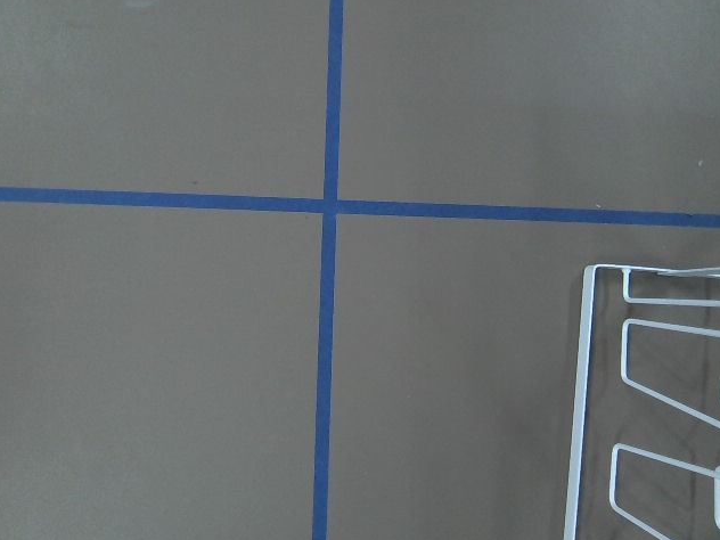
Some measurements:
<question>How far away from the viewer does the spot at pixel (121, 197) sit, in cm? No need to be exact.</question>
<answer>Depth: 38 cm.</answer>
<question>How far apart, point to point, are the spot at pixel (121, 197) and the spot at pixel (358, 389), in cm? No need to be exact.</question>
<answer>approx 22 cm</answer>
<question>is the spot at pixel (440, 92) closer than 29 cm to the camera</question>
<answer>No</answer>
